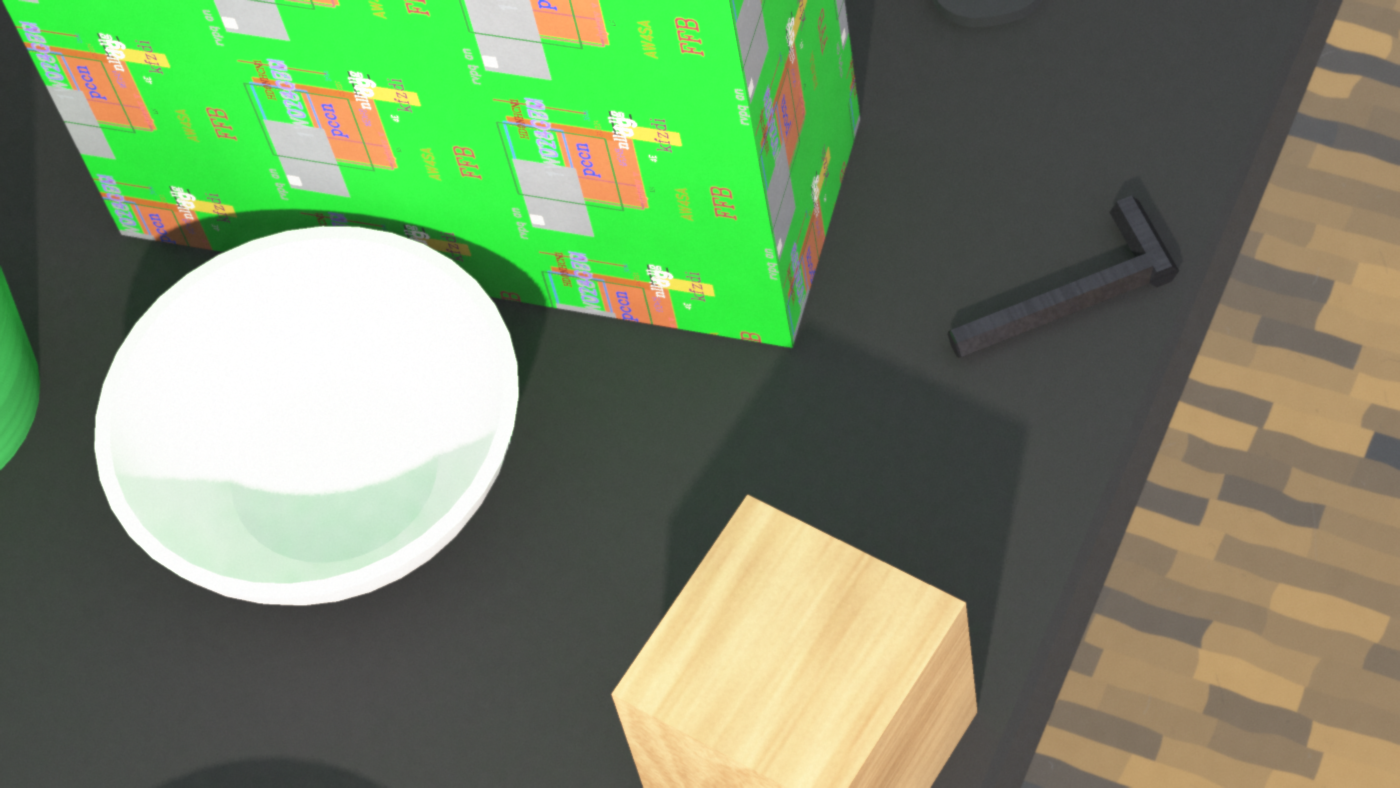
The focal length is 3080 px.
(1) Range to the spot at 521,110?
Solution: Looks like 23.0 inches.
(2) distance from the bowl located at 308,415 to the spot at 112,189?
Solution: Close to 2.6 inches.
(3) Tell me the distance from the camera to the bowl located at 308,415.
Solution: I'd say 25.1 inches.
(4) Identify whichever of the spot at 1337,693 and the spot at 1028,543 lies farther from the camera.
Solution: The spot at 1337,693 is more distant.
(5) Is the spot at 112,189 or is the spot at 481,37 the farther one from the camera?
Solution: The farther one is the spot at 112,189.
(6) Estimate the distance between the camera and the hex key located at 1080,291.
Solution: Around 24.7 inches.
